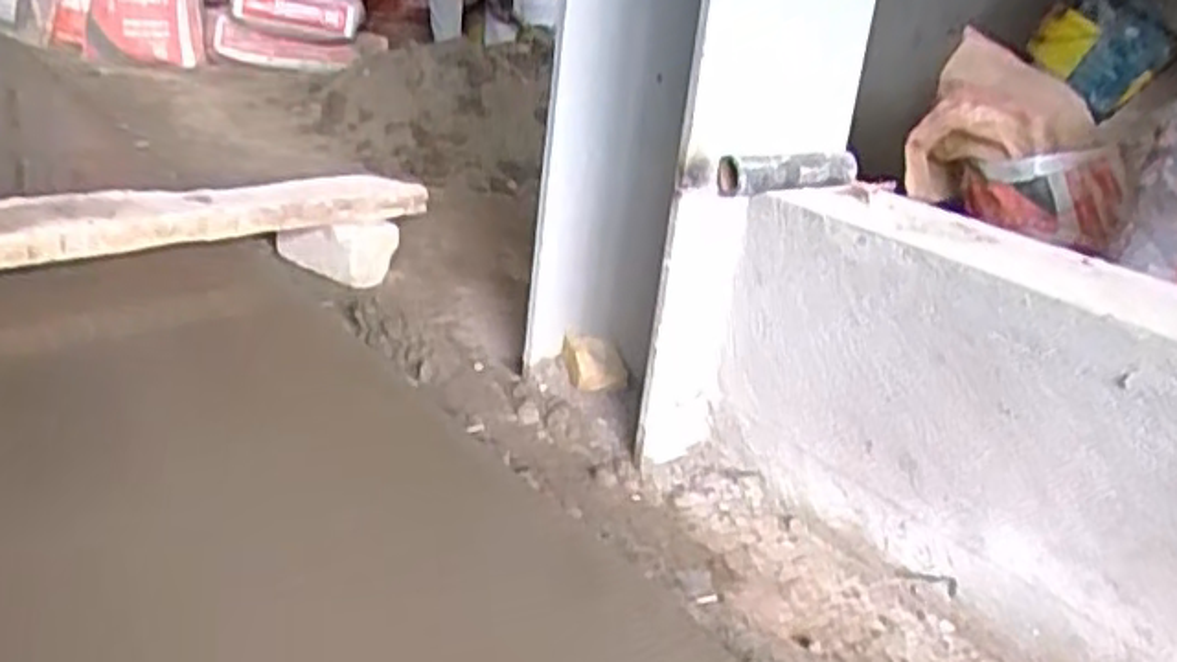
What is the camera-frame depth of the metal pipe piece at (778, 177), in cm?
122.0
